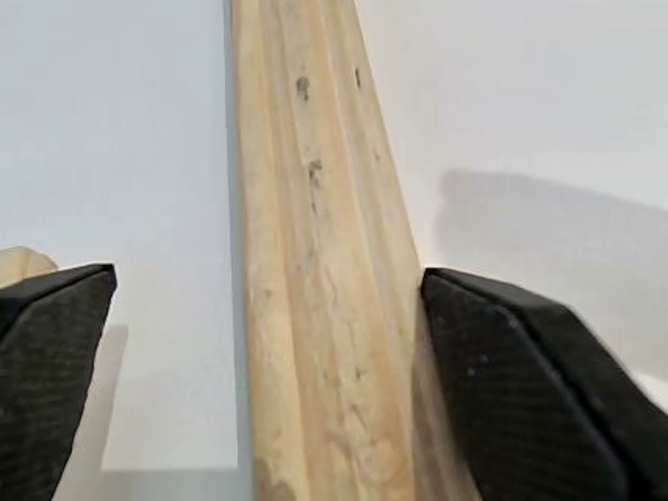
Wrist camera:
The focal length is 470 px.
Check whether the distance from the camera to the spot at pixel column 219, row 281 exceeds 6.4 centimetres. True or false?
True.
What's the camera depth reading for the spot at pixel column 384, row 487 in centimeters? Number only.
8
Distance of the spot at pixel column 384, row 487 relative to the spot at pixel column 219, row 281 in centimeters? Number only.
6
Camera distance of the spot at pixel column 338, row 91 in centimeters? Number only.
12
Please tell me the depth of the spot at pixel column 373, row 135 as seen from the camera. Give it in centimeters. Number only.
11
